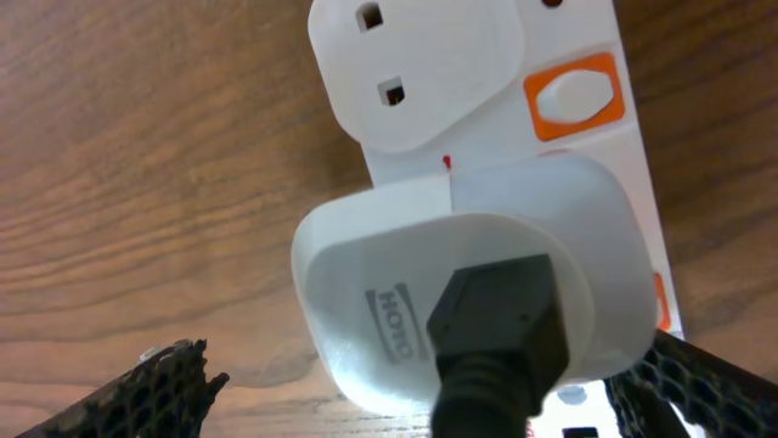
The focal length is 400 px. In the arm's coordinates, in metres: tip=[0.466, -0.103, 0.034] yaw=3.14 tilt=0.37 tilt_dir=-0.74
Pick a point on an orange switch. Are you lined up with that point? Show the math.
Orange switch: at (578, 99)
Spot straight below the gripper: (384, 362)
Gap right in the picture ≈ 0.040 m
Gap up in the picture ≈ 0.062 m
Picture right, in the arm's axes = (cos(yaw), sin(yaw)) = (cos(3.14), sin(3.14)) = (-1.000, 0.002)
Picture up, in the arm's axes = (-sin(yaw), cos(yaw)) = (-0.002, -1.000)
Move = gap right × picture right + gap up × picture up = 0.040 × (-1.000, 0.002) + 0.062 × (-0.002, -1.000) = (-0.040, -0.062) m
Goal = tip + move = (0.466, -0.103) + (-0.040, -0.062) = (0.426, -0.165) m
Distance to move = √((-0.040)² + (-0.062)²) = 0.074 m
Lined up (within 0.02 m)? 0.074 ≥ 0.02, so no
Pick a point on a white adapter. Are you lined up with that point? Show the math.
White adapter: at (365, 274)
Spot straight below the gripper: (384, 362)
Gap right in the picture ≈ 0.000 m
Gap up in the picture ≈ 0.027 m
Picture right, in the arm's axes = (cos(yaw), sin(yaw)) = (cos(3.14), sin(3.14)) = (-1.000, 0.002)
Picture up, in the arm's axes = (-sin(yaw), cos(yaw)) = (-0.002, -1.000)
Move = gap right × picture right + gap up × picture up = 0.000 × (-1.000, 0.002) + 0.027 × (-0.002, -1.000) = (0.000, -0.027) m
Goal = tip + move = (0.466, -0.103) + (0.000, -0.027) = (0.466, -0.130) m
Distance to move = √(0.000² + (-0.027)²) = 0.027 m
Lined up (within 0.02 m)? 0.027 ≥ 0.02, so no
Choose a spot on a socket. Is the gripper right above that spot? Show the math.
Socket: at (571, 49)
Spot straight below the gripper: (384, 362)
Gap right in the picture ≈ 0.038 m
Gap up in the picture ≈ 0.072 m
Picture right, in the arm's axes = (cos(yaw), sin(yaw)) = (cos(3.14), sin(3.14)) = (-1.000, 0.002)
Picture up, in the arm's axes = (-sin(yaw), cos(yaw)) = (-0.002, -1.000)
Move = gap right × picture right + gap up × picture up = 0.038 × (-1.000, 0.002) + 0.072 × (-0.002, -1.000) = (-0.038, -0.072) m
Goal = tip + move = (0.466, -0.103) + (-0.038, -0.072) = (0.428, -0.175) m
Distance to move = √((-0.038)² + (-0.072)²) = 0.081 m
Lined up (within 0.02 m)? 0.081 ≥ 0.02, so no
